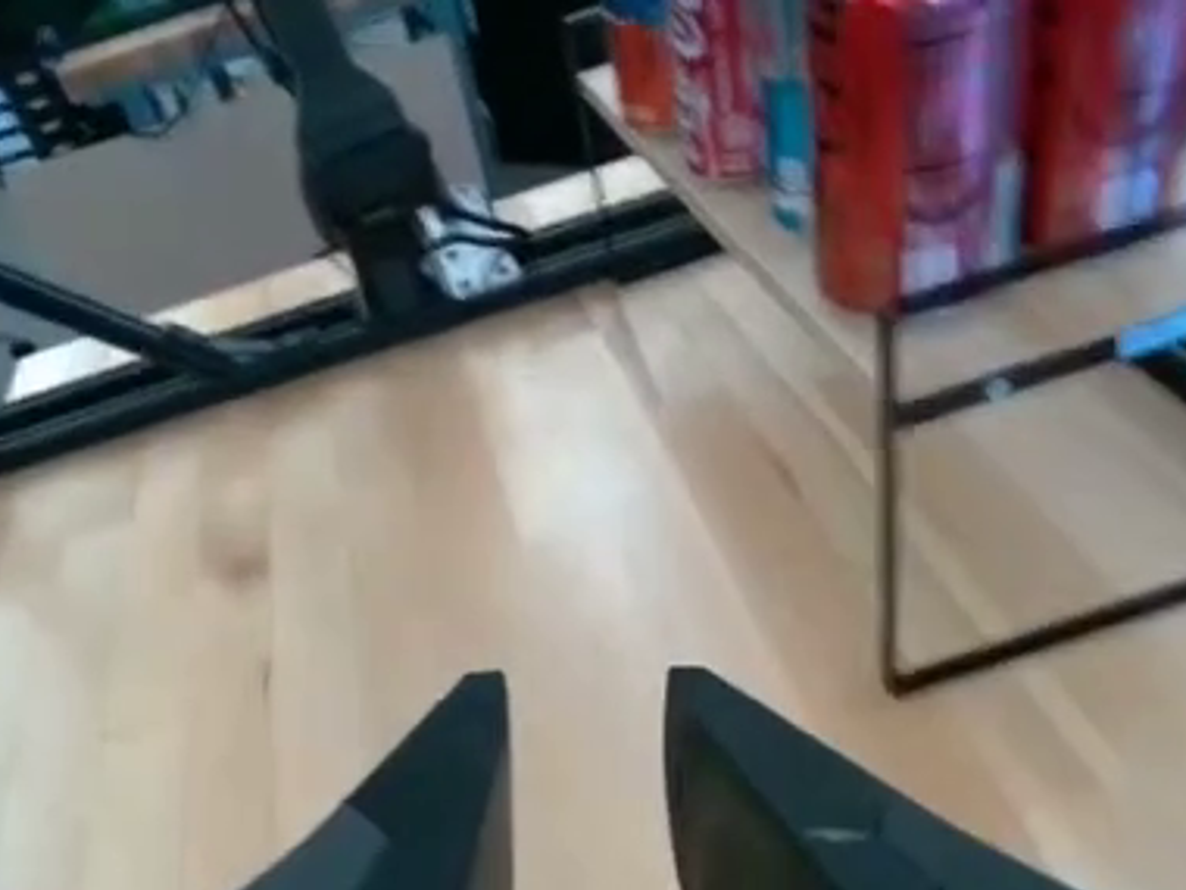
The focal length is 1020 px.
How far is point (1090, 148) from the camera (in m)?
0.320
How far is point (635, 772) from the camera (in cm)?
42.4
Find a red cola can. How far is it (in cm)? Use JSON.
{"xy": [909, 57], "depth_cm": 29.1}
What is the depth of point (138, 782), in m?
0.492
